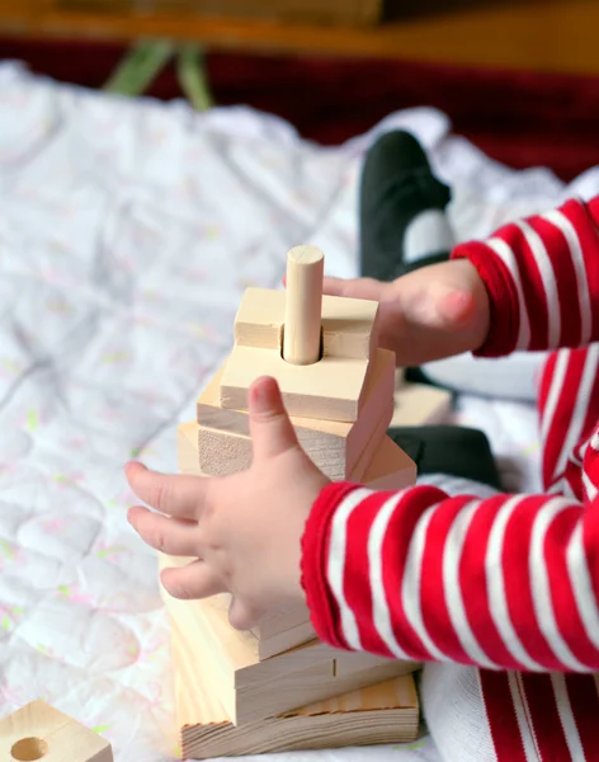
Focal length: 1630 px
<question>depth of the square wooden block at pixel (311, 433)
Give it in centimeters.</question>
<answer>~59 centimeters</answer>
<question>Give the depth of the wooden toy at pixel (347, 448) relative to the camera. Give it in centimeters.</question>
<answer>~59 centimeters</answer>
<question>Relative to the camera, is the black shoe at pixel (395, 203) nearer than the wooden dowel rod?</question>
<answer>No</answer>
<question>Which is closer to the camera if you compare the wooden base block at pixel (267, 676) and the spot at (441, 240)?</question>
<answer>The wooden base block at pixel (267, 676)</answer>
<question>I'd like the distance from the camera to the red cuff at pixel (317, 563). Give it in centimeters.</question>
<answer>~57 centimeters</answer>
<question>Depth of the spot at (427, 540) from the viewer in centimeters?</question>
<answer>~57 centimeters</answer>
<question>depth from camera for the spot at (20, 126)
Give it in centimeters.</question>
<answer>~108 centimeters</answer>
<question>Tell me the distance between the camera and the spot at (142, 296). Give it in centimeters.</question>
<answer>~93 centimeters</answer>
